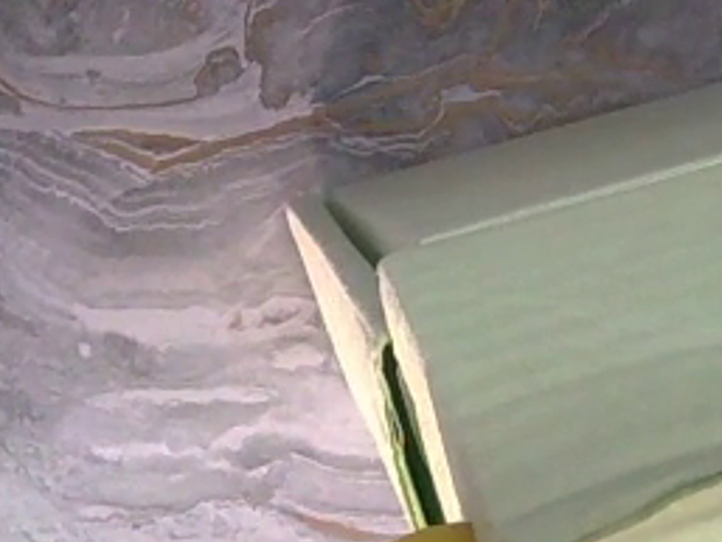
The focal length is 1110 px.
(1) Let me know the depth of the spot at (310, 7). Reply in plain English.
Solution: Looks like 204 millimeters.
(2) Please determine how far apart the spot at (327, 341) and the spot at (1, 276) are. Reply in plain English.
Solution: About 60 millimeters.
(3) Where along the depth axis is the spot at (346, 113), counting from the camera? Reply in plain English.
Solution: That's 208 millimeters.
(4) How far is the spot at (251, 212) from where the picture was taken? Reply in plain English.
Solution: About 209 millimeters from the camera.
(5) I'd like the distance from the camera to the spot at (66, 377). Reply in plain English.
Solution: Depth: 210 millimeters.
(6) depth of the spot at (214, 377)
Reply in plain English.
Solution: Roughly 213 millimeters from the viewpoint.
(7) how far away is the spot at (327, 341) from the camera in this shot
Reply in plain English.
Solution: 214 millimeters, roughly.
